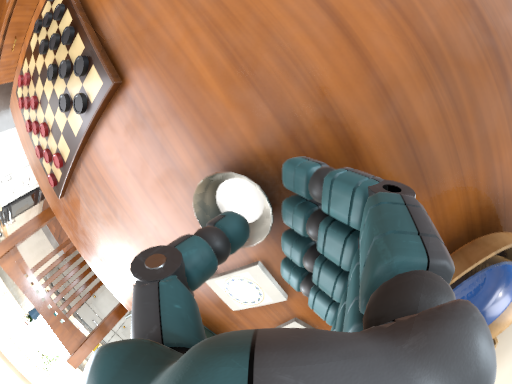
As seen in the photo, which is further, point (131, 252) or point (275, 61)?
point (131, 252)

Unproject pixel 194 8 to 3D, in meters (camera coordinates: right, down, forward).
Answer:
(-0.055, -0.163, 0.147)

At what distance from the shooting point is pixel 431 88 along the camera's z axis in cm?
12.4

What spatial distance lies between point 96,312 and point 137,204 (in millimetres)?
2398

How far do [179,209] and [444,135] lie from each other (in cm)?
27.1

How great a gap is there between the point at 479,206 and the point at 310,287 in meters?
0.188

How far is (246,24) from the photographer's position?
0.145 m

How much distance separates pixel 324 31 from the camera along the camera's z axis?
13.3 cm

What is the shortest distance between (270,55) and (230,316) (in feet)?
1.103

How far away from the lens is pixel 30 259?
233.9cm

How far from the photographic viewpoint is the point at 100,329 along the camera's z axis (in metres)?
0.528

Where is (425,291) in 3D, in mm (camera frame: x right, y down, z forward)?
(39, 23, 38)

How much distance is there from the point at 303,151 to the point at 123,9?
9.93 inches

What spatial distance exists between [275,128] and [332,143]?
4.7 centimetres

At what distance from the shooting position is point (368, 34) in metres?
0.124

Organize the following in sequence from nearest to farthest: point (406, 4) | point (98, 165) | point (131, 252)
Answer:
point (406, 4)
point (98, 165)
point (131, 252)

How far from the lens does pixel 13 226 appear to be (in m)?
2.000

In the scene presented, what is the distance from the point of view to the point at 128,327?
1.878 meters

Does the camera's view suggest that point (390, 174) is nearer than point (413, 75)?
No

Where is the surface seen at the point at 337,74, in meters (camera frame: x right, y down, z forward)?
(0.061, -0.088, 0.145)

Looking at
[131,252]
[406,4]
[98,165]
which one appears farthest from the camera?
[131,252]

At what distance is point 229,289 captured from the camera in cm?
26.2

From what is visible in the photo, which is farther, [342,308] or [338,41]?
[338,41]
